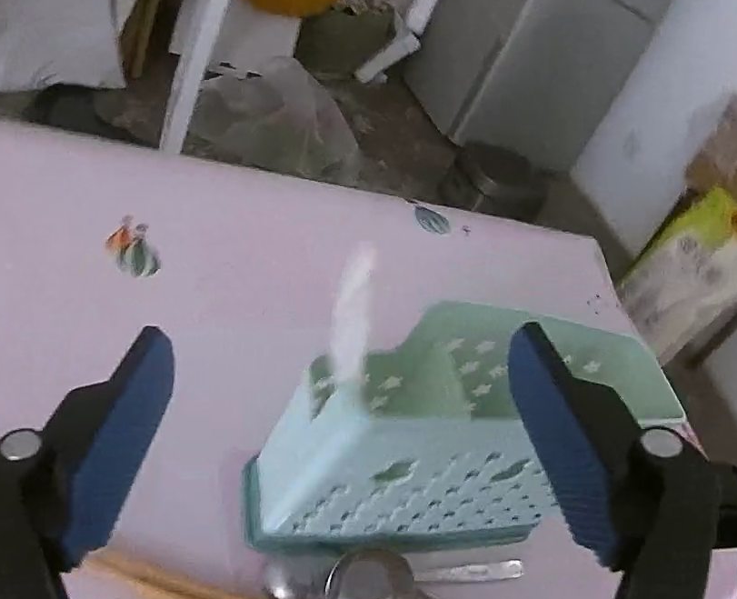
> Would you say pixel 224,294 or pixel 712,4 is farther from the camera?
Pixel 712,4
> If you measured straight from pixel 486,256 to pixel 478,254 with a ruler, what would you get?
0.9 cm
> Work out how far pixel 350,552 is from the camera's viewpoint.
26.5 cm
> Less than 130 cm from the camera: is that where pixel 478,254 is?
Yes
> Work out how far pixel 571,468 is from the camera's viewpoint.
8.6 cm
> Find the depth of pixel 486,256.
55.7 cm
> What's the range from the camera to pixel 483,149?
155.0 cm
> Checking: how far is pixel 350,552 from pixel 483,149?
144.1 cm
